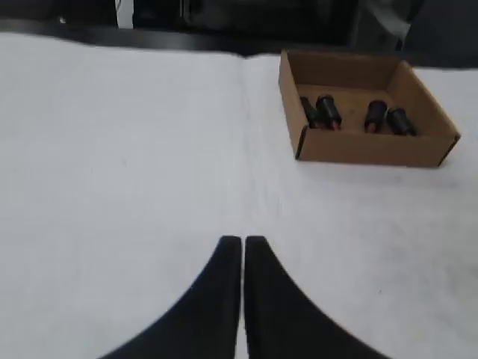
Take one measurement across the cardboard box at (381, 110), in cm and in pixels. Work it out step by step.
Physical size ≈ 16.4 cm
Edges: (283, 104), (445, 114)
Size in pixels = √((445 - 283)² + (114 - 104)²) = 162 px
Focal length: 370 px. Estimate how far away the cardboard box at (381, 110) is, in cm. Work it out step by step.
Depth = focal length · physical size / size in pixels = 370 · 16.4 / 162 = 37.5 cm
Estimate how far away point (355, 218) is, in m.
0.31
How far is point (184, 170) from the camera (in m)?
0.33
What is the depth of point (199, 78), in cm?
45.7
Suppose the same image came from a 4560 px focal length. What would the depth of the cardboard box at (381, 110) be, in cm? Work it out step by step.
Depth = focal length · physical size / size in pixels = 4560 · 16.4 / 162 = 461.6 cm
